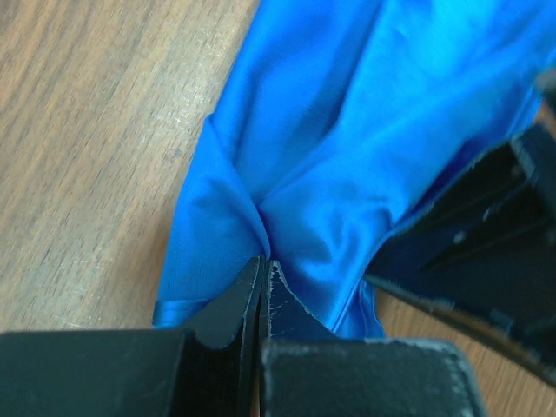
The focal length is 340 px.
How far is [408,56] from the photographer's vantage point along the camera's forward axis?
165mm

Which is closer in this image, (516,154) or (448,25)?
(516,154)

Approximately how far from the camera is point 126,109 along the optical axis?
14.0 centimetres

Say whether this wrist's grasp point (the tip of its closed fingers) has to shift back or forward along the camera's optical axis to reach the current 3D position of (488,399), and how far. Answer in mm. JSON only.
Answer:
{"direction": "forward", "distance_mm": 49}

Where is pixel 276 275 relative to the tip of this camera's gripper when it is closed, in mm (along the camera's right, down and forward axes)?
(6, -2, -29)

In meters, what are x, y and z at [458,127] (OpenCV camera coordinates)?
(0.089, -0.043, 0.170)

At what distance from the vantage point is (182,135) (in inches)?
5.74

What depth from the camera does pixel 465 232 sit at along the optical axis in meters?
0.112

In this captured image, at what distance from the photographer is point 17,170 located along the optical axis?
131 millimetres

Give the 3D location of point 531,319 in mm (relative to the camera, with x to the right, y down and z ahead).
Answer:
(61, 27, 83)

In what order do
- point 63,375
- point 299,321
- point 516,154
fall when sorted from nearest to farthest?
point 63,375 → point 299,321 → point 516,154

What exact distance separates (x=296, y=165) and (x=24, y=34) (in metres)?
0.118

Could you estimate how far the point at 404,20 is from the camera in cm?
16.3

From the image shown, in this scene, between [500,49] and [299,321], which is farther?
[500,49]

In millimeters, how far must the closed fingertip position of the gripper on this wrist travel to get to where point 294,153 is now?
53

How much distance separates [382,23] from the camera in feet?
0.518

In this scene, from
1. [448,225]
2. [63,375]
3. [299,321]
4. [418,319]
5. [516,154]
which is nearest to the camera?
[63,375]

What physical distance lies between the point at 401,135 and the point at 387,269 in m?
0.066

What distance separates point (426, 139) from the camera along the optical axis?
166 mm

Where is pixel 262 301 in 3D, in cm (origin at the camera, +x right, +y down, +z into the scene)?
(-0.6, 2.5, 9.6)

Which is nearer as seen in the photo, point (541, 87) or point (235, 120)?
point (541, 87)

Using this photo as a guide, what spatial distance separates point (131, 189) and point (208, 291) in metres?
0.053

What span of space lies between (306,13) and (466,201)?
0.350ft

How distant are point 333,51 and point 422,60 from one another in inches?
1.86

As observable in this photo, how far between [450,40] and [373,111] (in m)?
0.059

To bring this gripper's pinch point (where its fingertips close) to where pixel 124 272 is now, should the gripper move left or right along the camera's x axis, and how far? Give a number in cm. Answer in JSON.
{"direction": "left", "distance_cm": 5.9}

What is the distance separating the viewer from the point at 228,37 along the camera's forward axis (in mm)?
149
